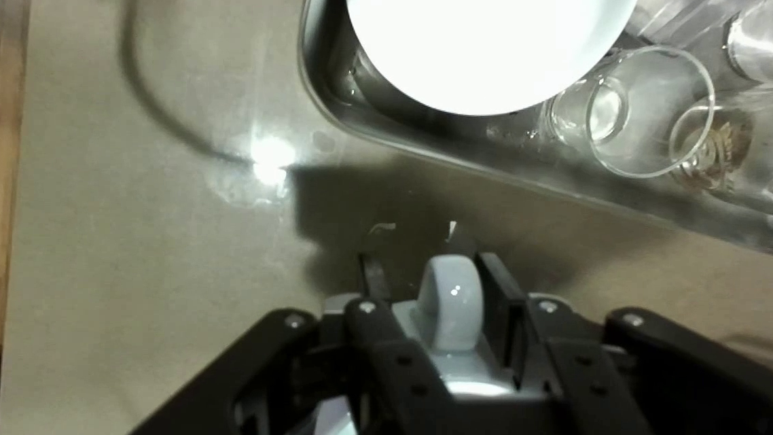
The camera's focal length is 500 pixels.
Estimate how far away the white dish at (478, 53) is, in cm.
27.6
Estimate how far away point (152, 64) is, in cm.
18.4
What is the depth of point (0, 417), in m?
0.23
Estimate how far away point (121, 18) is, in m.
0.18
